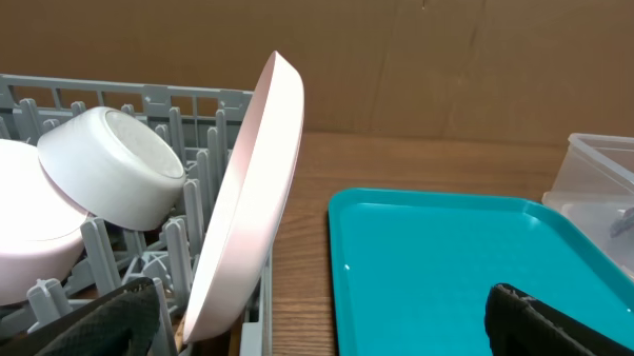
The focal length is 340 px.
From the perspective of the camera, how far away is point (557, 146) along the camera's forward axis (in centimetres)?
67.9

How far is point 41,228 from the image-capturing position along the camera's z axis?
0.739 ft

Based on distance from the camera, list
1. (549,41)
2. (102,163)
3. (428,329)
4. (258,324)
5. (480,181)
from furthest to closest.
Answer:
(549,41), (480,181), (428,329), (102,163), (258,324)

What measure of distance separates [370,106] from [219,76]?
0.26 meters

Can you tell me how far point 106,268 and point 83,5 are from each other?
1.456 ft

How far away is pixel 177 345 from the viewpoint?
0.776 ft

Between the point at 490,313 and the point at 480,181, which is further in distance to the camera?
the point at 480,181

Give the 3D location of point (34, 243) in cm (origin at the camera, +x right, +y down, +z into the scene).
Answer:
(-17.8, 4.2, 21.8)

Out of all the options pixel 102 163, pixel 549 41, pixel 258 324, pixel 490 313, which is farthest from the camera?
pixel 549 41

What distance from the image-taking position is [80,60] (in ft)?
1.75

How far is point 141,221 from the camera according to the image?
0.928 ft

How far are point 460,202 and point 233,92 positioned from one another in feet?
1.08

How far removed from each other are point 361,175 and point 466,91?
0.888 feet

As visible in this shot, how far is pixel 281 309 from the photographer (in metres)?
0.29

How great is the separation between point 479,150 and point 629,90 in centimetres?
31.2

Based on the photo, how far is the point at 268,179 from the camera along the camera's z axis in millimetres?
143

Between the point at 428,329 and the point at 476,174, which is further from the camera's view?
the point at 476,174

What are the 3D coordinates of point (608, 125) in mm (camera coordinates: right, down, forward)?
(585, -105, 666)

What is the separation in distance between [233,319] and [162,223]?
191 millimetres

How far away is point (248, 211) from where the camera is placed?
0.463 feet

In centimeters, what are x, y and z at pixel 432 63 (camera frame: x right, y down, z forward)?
(19.5, -19.3, 57.0)

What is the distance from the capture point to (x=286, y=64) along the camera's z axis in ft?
0.58

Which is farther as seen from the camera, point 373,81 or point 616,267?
point 373,81
